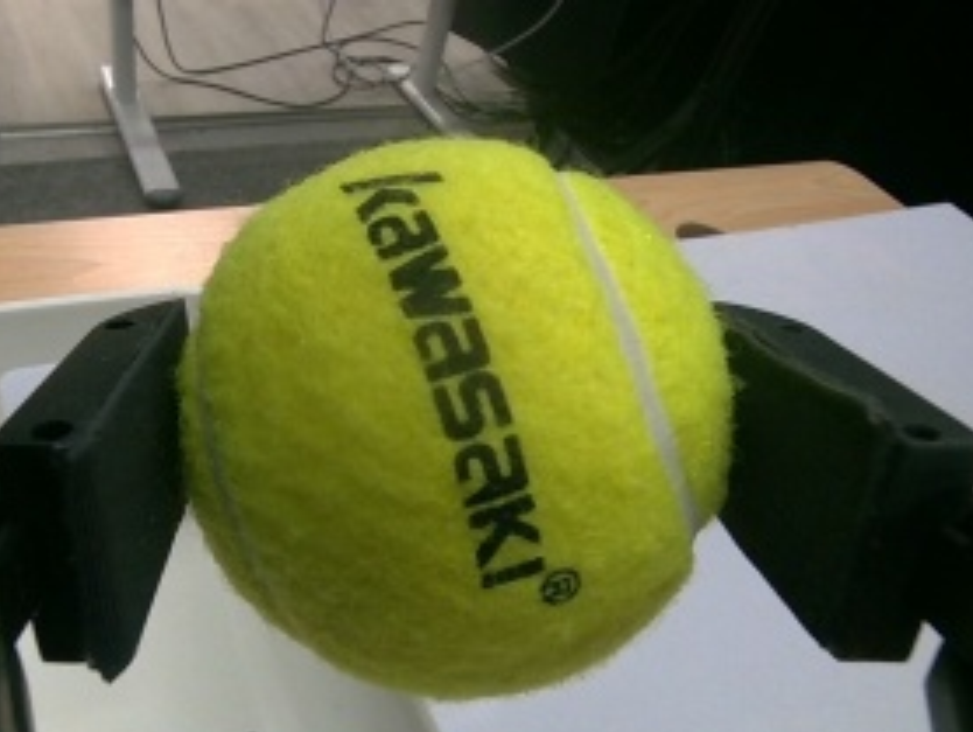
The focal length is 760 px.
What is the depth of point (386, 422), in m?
0.060
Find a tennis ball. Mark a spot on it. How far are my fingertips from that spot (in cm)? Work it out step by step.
Where the fingertips would meet: at (429, 387), depth ≈ 10.8 cm
Tennis ball: at (453, 376), depth ≈ 6.0 cm
Forward = object depth - fingertip depth = 6.0 - 10.8 = -4.8 cm
Right of the fingertips ≈ 0.0 cm
Down from the fingertips ≈ 0.1 cm
Distance = √(forward² + right² + down²) = √((-4.8)² + 0.0² + 0.1²) = 4.8 cm
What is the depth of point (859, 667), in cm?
29.3
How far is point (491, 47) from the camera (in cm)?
215.7
